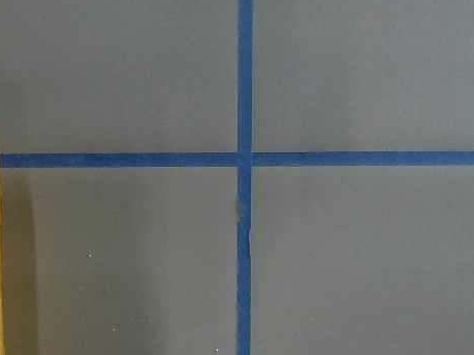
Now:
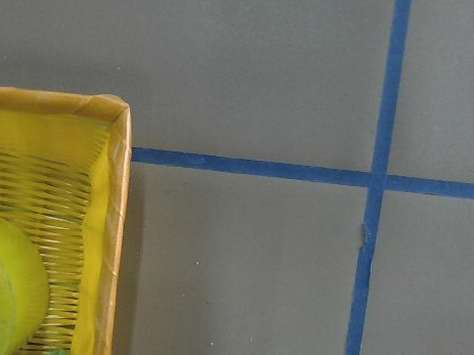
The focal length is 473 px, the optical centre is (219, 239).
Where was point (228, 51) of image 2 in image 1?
[92, 54]
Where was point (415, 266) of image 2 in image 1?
[289, 233]
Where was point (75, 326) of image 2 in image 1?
out of view
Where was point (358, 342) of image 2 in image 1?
[248, 309]
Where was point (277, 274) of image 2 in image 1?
[166, 256]
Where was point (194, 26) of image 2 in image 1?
[56, 34]
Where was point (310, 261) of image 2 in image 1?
[194, 240]
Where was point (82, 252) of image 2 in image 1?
out of view
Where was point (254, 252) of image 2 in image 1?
[141, 238]
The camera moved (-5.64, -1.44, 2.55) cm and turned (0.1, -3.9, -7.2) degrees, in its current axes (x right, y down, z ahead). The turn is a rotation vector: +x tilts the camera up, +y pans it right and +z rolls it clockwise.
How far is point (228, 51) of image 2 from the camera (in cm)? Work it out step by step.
In image 1: (92, 54)
Lens distortion: small
Without the rotation = (92, 54) rotated by (-0.1, 3.9, 7.2) degrees = (150, 45)
Parallax in x = 150 - 228 = -78 px
Pixels from centre = 150 - 219 = -69 px
Depth = (focal length × move right - pixels from centre × move ahead) / parallax = (473 × (-5.64) - (-69) × 2.55) / (-78) = (-2667.72 - (-175.95)) / (-78) = -2491.77 / (-78) = 31.9 cm
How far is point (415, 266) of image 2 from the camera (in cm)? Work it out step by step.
In image 1: (289, 233)
Lens distortion: small
Without the rotation = (289, 233) rotated by (-0.1, 3.9, 7.2) degrees = (322, 245)
Parallax in x = 322 - 415 = -93 px
Pixels from centre = 322 - 219 = 103 px
Depth = (focal length × move right - pixels from centre × move ahead) / parallax = (473 × (-5.64) - 103 × 2.55) / (-93) = (-2667.72 - 262.65) / (-93) = -2930.37 / (-93) = 31.5 cm
